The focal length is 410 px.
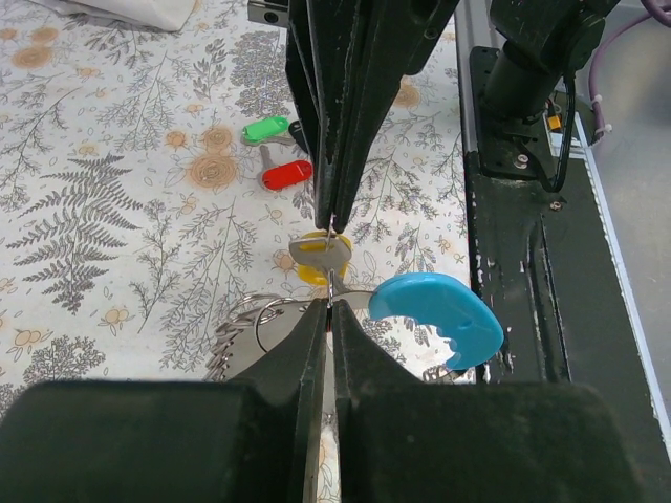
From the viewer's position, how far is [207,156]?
37.9 centimetres

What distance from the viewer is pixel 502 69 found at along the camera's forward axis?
387 millimetres

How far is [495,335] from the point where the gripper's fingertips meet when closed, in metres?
0.088

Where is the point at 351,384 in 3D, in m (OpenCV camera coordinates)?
(0.003, 0.023, 0.075)

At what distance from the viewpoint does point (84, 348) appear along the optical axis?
0.283 m

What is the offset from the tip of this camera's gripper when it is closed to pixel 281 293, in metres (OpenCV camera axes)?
(-0.040, 0.010, 0.164)

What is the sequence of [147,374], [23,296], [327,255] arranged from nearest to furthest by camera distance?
[327,255] < [147,374] < [23,296]

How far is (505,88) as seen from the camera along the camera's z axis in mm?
392

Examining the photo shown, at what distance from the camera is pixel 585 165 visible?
1.306ft

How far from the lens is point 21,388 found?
267 millimetres

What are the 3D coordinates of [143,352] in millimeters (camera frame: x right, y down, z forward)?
(-137, 67, 284)

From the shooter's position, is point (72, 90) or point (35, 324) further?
point (72, 90)

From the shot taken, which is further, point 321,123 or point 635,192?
point 635,192

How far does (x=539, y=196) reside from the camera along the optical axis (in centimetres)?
37.5

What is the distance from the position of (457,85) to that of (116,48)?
1.262 ft

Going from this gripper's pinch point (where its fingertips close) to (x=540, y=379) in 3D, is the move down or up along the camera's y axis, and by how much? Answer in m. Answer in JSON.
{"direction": "down", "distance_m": 0.070}

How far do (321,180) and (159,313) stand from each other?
0.692ft

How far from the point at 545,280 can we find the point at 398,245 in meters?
0.123

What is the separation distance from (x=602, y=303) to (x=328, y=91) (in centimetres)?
30.2

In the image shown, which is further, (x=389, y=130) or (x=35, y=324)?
(x=389, y=130)

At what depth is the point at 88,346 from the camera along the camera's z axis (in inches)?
11.17

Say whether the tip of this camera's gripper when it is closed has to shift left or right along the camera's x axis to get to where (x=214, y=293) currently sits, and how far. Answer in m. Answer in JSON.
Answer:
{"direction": "left", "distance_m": 0.090}

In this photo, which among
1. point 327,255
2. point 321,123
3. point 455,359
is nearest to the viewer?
point 321,123

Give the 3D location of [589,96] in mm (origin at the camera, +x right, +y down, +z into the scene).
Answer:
(284, -180, 454)

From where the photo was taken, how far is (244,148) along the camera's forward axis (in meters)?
0.387

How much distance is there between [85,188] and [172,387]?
385 mm

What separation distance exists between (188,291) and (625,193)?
405mm
